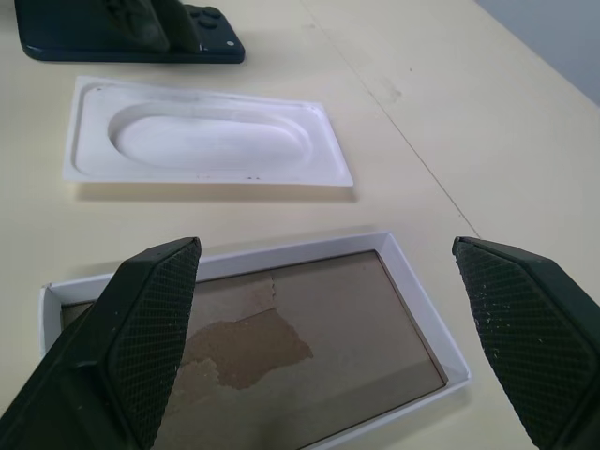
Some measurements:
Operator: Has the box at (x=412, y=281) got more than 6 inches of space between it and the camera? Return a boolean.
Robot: true
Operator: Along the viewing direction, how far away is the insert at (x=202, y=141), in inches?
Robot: The insert at (x=202, y=141) sits about 10.4 inches away.
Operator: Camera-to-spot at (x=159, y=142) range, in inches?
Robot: 9.9 inches.
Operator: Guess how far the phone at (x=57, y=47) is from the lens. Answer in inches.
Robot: I'd say 10.2 inches.
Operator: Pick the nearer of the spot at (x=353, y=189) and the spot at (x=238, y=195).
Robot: The spot at (x=238, y=195), I think.
